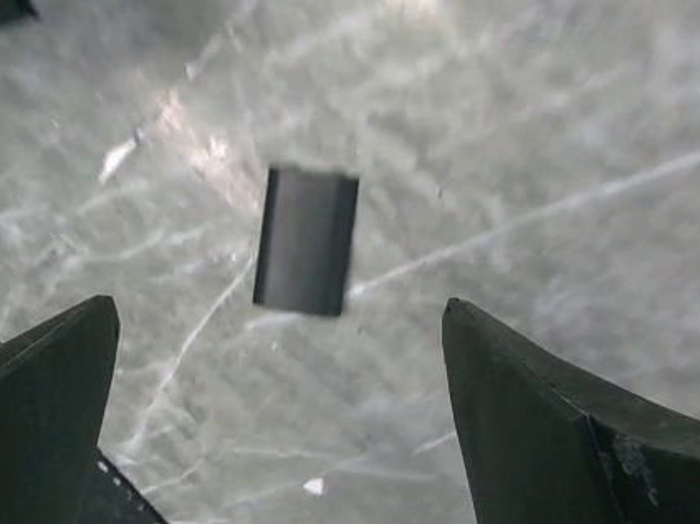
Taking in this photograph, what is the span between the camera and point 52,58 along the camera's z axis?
289 millimetres

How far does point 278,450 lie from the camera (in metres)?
0.307

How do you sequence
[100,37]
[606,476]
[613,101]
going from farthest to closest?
[100,37], [613,101], [606,476]

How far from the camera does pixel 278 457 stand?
30.7 centimetres

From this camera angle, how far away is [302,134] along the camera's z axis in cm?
27.9

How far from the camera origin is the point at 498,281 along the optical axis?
0.278m

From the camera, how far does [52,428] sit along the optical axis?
0.355ft

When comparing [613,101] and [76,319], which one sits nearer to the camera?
[76,319]

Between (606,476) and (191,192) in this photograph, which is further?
(191,192)

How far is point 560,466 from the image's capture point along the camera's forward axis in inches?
3.27

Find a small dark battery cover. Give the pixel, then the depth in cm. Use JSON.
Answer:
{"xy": [308, 242], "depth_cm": 28.2}

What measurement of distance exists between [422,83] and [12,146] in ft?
0.644

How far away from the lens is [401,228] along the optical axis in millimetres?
280

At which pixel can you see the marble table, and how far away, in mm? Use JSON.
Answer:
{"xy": [553, 37], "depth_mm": 258}

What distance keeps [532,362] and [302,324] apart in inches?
7.75

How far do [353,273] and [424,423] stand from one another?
0.074 metres

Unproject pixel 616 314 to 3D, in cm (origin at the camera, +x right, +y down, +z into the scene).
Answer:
(10.7, 2.1, 27.3)

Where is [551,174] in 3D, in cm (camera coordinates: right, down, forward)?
(8.1, -3.6, 26.7)

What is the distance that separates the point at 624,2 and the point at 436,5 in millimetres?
71
